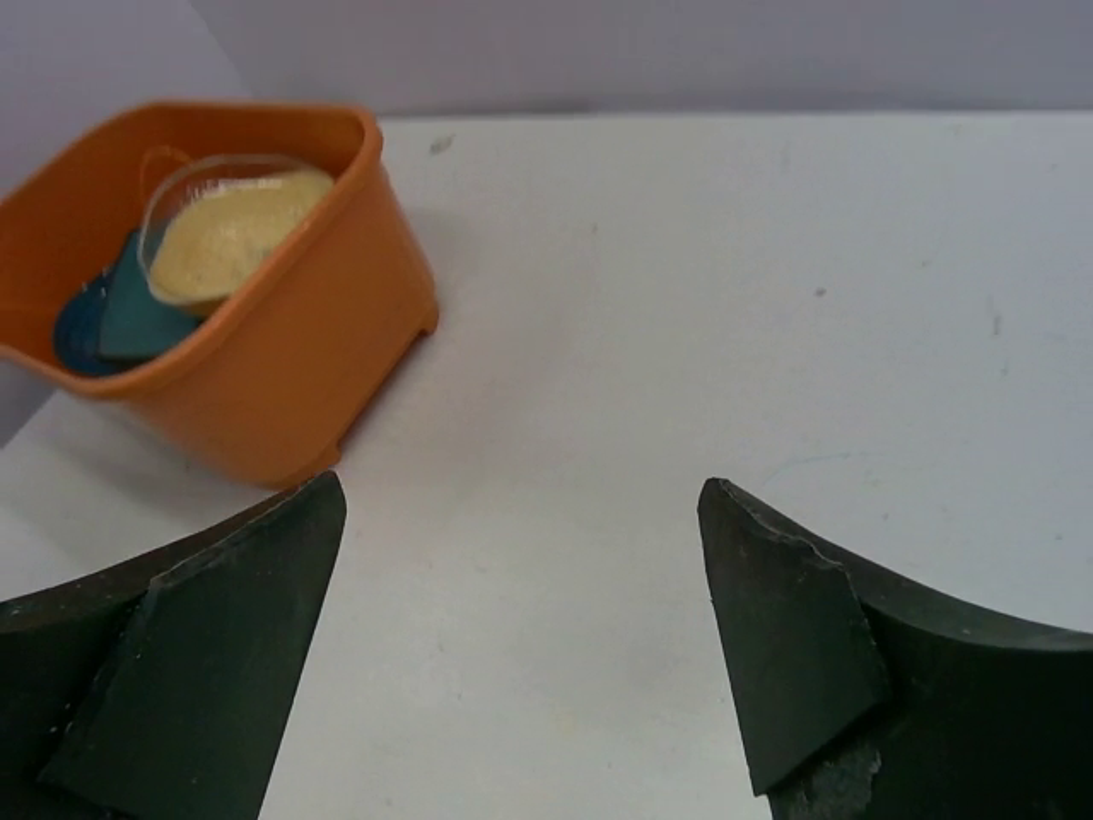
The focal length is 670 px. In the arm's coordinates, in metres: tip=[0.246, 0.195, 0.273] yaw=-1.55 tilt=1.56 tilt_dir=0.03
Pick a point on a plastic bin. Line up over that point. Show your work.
Plastic bin: at (260, 393)
Where the gripper would land: (681, 749)
Offset right in the picture ~ -0.231 m
Offset up in the picture ~ 0.198 m
Picture right, in the arm's axes = (cos(yaw), sin(yaw)) = (cos(-1.55), sin(-1.55)) = (0.021, -1.000)
Picture up, in the arm's axes = (-sin(yaw), cos(yaw)) = (1.000, 0.021)
Move = offset right * picture right + offset up * picture up = -0.231 * (0.021, -1.000) + 0.198 * (1.000, 0.021) = (0.193, 0.235) m
New position = tip + move = (0.246, 0.195) + (0.193, 0.235) = (0.439, 0.430) m
Distance to move = sqrt(0.193**2 + 0.235**2) = 0.304 m
Lined up to begin with (within 0.02 m)? 0.304 >= 0.02, so no
